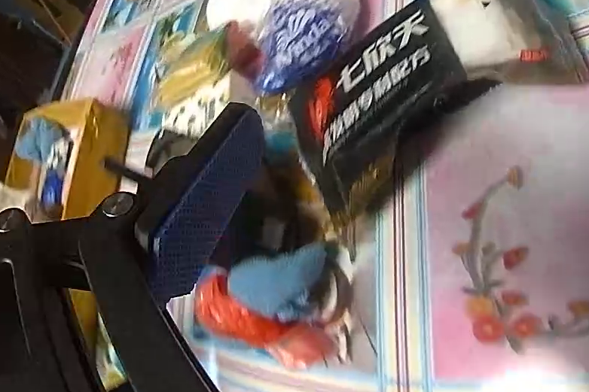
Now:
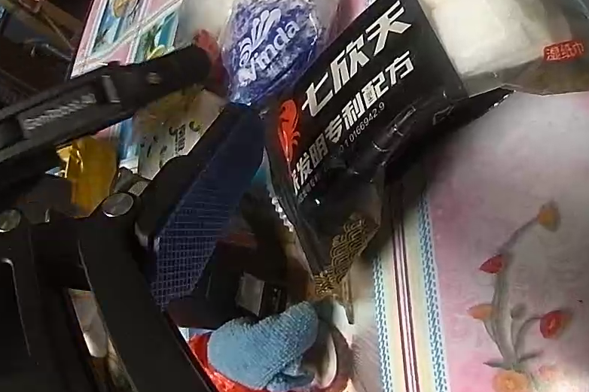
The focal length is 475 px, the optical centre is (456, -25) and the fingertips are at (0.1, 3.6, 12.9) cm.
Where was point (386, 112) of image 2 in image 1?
[406, 89]
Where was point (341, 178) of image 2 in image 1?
[366, 136]
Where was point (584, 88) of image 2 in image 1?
[546, 83]
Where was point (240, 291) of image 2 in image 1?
[262, 231]
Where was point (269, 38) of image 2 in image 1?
[304, 32]
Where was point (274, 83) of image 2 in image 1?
[304, 68]
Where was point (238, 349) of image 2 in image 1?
[257, 278]
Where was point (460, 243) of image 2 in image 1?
[447, 195]
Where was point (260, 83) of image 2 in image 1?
[294, 67]
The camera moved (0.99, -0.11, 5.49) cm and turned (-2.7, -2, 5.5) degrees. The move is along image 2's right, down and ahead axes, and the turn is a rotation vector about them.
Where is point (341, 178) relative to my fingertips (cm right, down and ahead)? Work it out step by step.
Match in image 1: (366, 136)
Lens distortion: too large to triangulate
Estimated depth: about 11.7 cm
Right of the camera: about -3.1 cm
Down from the camera: about 5.5 cm
Offset = (right, down, depth) - fingertips = (-3.1, 5.5, 11.7) - (0.1, 3.6, 12.9) = (-3.2, 1.9, -1.2) cm
Between the fingers? maybe
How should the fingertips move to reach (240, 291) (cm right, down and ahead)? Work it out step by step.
Match in image 1: (262, 231)
Lens distortion: too large to triangulate
Estimated depth: about 12.7 cm
Right of the camera: about -7.7 cm
Down from the camera: about 11.2 cm
Offset = (right, down, depth) - fingertips = (-7.7, 11.2, 12.7) - (0.1, 3.6, 12.9) = (-7.8, 7.6, -0.2) cm
Between the fingers? no
